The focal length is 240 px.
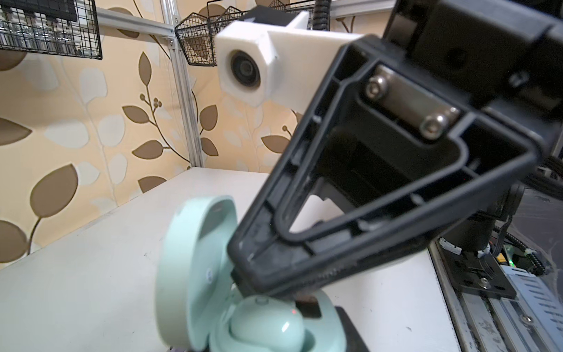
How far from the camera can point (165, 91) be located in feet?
2.52

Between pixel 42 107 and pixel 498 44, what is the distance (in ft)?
2.26

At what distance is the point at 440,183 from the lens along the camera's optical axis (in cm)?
6.3

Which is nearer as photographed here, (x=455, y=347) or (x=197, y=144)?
(x=455, y=347)

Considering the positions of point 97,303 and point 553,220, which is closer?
point 97,303

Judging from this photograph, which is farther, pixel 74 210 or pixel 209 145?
pixel 209 145

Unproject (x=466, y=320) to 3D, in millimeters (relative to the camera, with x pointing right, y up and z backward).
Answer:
(233, -170, -291)

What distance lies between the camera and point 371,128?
0.279 ft

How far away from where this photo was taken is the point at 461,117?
0.228 feet

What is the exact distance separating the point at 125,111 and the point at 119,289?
0.47 meters

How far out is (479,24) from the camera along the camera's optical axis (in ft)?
0.25

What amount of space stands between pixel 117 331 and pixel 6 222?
35.3 centimetres

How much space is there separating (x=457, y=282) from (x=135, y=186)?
0.77 m

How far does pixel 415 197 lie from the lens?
6.3 cm

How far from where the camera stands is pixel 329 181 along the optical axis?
0.376 feet

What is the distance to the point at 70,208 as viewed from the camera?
0.52 m

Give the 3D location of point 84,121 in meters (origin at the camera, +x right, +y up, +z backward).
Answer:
(-0.462, 0.120, -0.548)
